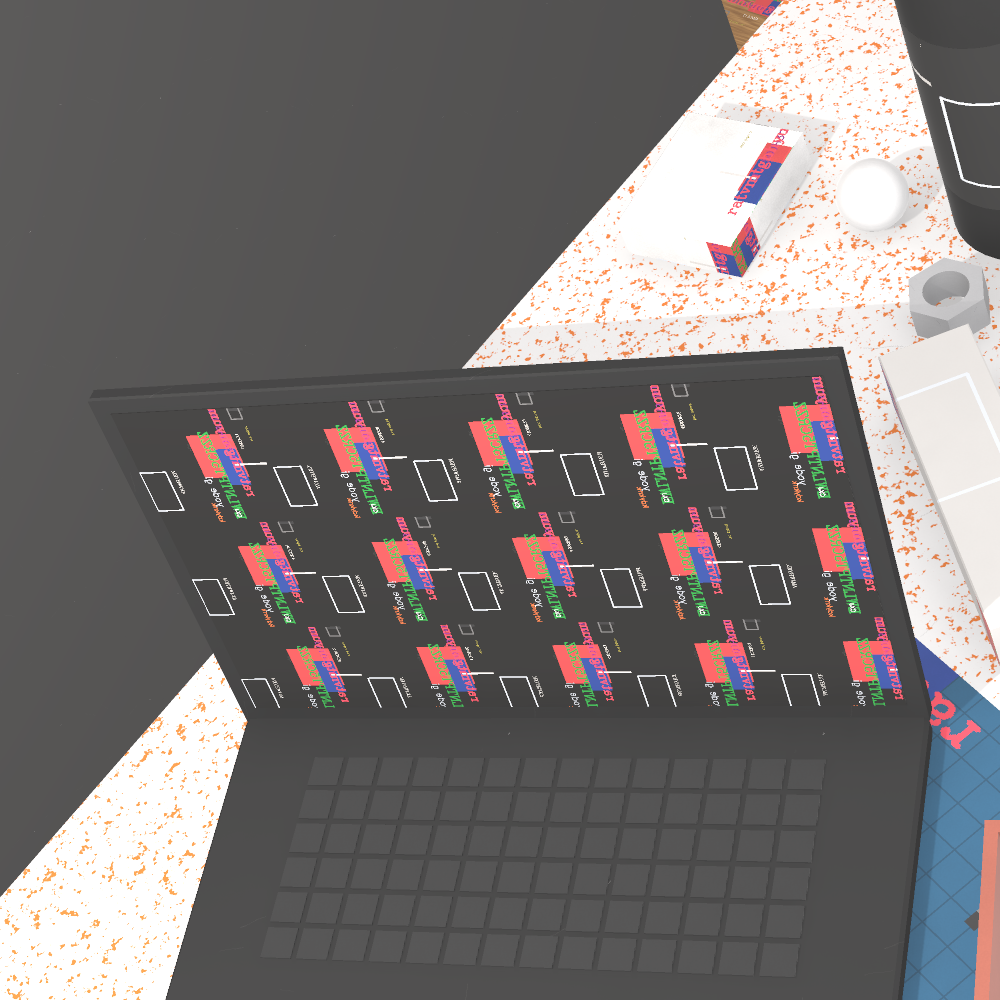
**Question:** What is the depth value of the nut at column 945, row 286?
(A) 2.00 meters (B) 1.32 meters
**Answer:** (B) 1.32 meters

**Question:** What is the depth value of the laptop at column 545, row 680?
(A) 2.58 meters (B) 1.21 meters (C) 0.57 meters
**Answer:** (B) 1.21 meters

**Question:** What is the depth value of the box at column 715, row 193?
(A) 3.09 meters (B) 1.39 meters (C) 0.94 meters (D) 2.07 meters
**Answer:** (B) 1.39 meters

**Question:** What is the depth value of the ball at column 872, row 194?
(A) 0.72 meters (B) 0.39 meters (C) 2.51 meters (D) 1.34 meters
**Answer:** (D) 1.34 meters

